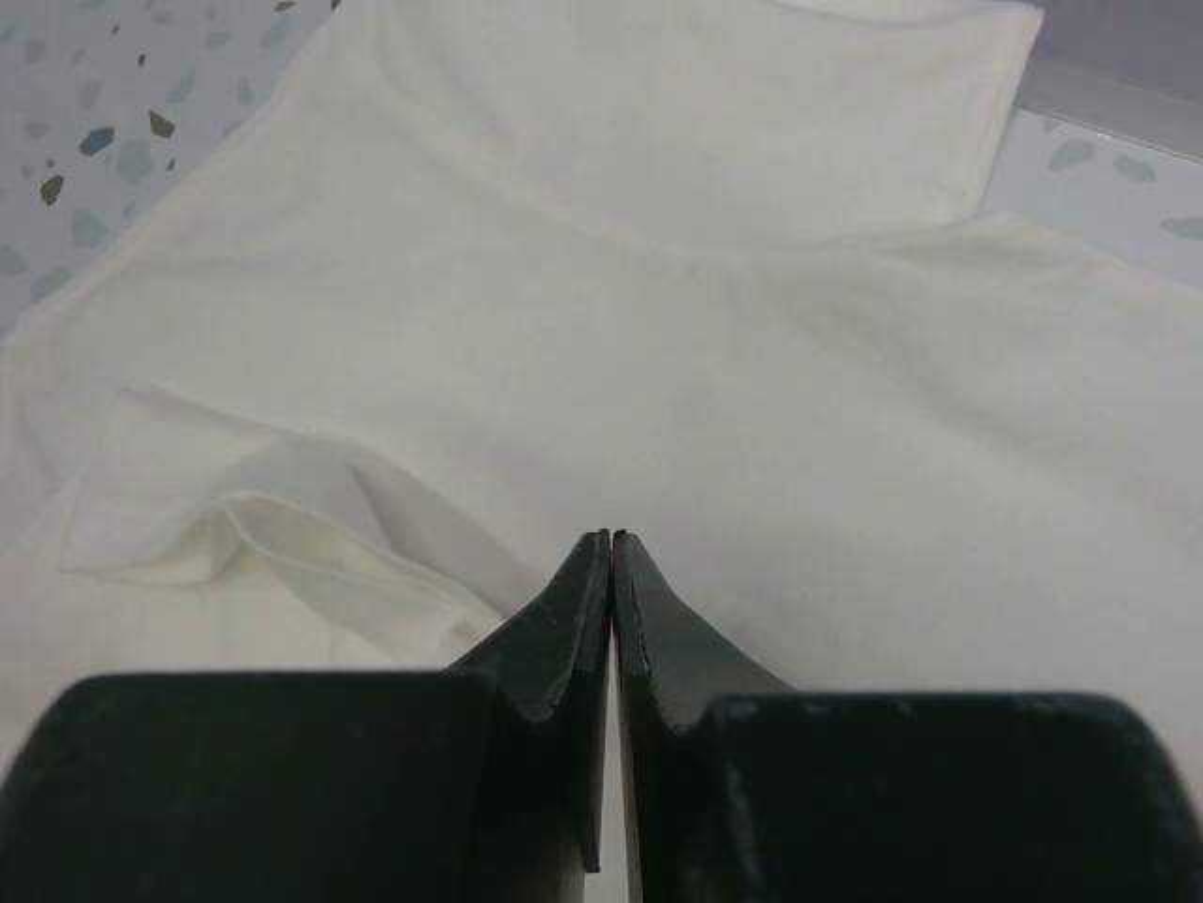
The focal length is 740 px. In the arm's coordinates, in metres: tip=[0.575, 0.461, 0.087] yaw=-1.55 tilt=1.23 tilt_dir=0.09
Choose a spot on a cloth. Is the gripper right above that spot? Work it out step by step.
Cloth: at (752, 320)
Where the gripper would land: (652, 599)
Error right in the image ≈ 0.032 m
Error up in the image ≈ 0.080 m
Image right, in the arm's axes = (cos(yaw), sin(yaw)) = (cos(-1.55), sin(-1.55)) = (0.021, -1.000)
Image up, in the arm's axes = (-sin(yaw), cos(yaw)) = (1.000, 0.021)
Move = error right × image right + error up × image up = 0.032 × (0.021, -1.000) + 0.080 × (1.000, 0.021) = (0.081, -0.030) m
Target = tip + move = (0.575, 0.461) + (0.081, -0.030) = (0.656, 0.431) m
Length of the move = √(0.081² + (-0.030)²) = 0.086 m
Lined up (within 0.02 m)? 0.086 ≥ 0.02, so no
